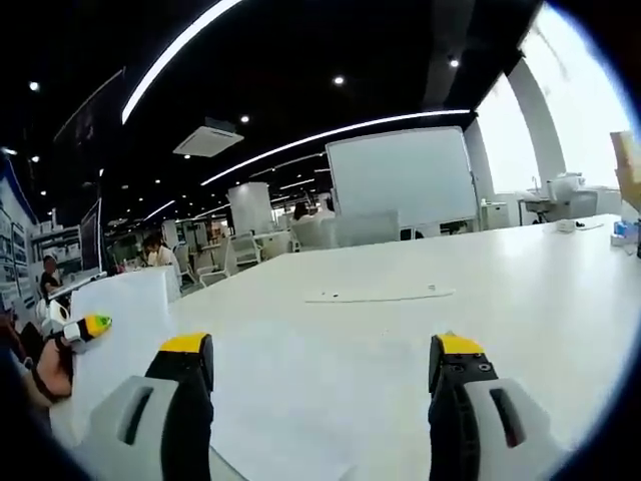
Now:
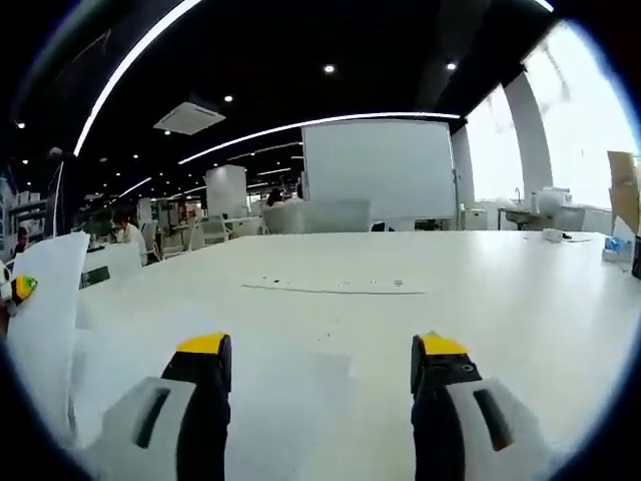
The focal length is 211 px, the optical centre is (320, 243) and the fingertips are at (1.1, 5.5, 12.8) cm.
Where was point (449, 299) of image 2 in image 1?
[473, 296]
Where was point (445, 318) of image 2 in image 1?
[472, 318]
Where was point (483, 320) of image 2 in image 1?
[505, 318]
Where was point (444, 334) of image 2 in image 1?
[461, 333]
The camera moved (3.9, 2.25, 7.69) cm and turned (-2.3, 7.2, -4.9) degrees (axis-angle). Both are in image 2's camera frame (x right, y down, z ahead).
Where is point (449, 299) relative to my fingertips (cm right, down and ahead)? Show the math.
In image 1: (473, 296)
Lens distortion: too large to triangulate
Depth ≈ 23.2 cm
Right of the camera ≈ 16.7 cm
Down from the camera ≈ 7.3 cm
Offset = (right, down, depth) - fingertips = (16.7, 7.3, 23.2) - (1.1, 5.5, 12.8) = (15.6, 1.8, 10.4) cm
Would closing now pinch that exact spot? no
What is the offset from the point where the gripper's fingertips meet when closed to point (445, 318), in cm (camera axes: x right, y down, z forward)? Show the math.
In image 1: (472, 318)
Lens distortion: too large to triangulate
Depth ≈ 19.2 cm
Right of the camera ≈ 13.6 cm
Down from the camera ≈ 8.2 cm
Offset = (right, down, depth) - fingertips = (13.6, 8.2, 19.2) - (1.1, 5.5, 12.8) = (12.5, 2.7, 6.4) cm
Would closing now pinch that exact spot? no
